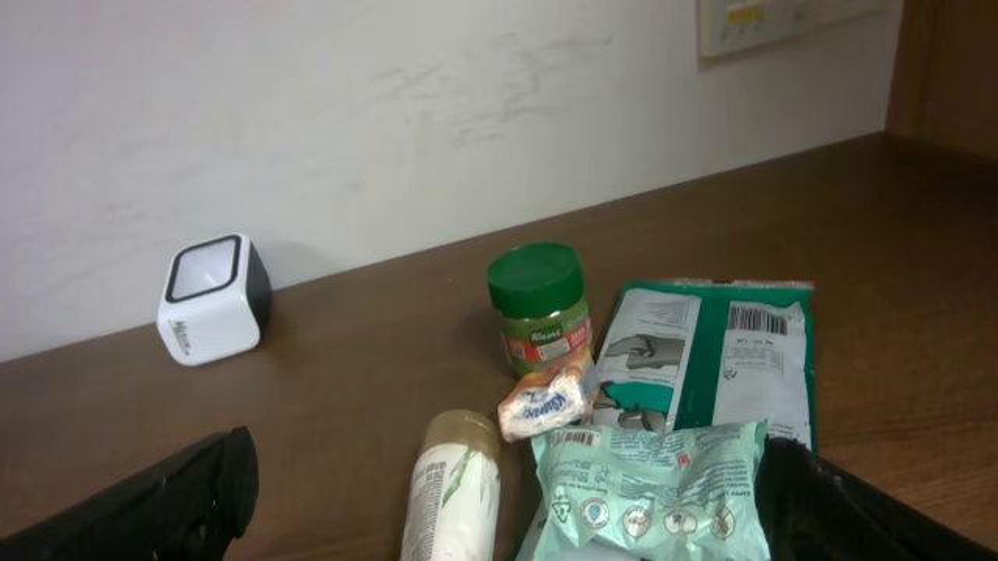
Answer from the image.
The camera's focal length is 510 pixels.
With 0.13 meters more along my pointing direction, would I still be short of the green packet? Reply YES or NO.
YES
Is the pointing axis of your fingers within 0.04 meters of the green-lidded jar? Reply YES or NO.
NO
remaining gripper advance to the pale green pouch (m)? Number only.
0.106
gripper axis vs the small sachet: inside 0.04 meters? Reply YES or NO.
NO
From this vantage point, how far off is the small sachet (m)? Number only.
0.276
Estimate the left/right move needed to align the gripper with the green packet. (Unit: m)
0.139 to the right
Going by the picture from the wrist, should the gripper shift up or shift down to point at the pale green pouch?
down
